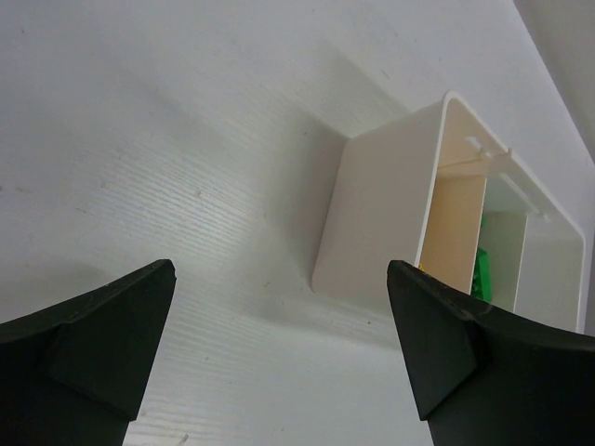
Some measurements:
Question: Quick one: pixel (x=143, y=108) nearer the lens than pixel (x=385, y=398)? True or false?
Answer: true

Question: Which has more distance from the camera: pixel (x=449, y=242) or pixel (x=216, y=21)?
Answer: pixel (x=449, y=242)

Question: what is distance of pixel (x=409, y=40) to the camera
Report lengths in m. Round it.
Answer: roughly 0.34m

